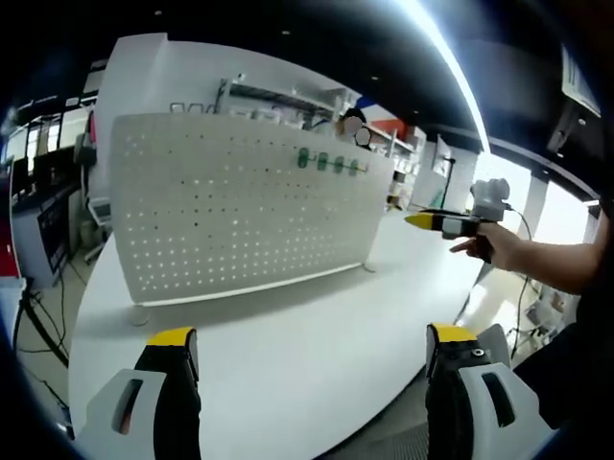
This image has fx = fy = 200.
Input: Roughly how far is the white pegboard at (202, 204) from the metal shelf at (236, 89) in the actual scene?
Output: 231.1cm
